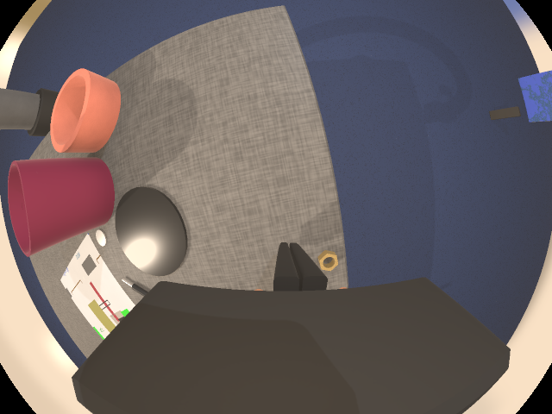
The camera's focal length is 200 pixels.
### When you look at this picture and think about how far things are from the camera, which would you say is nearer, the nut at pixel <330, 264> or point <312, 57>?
nut at pixel <330, 264>

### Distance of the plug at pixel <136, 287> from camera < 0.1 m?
No.

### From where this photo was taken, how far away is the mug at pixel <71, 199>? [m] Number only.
0.105

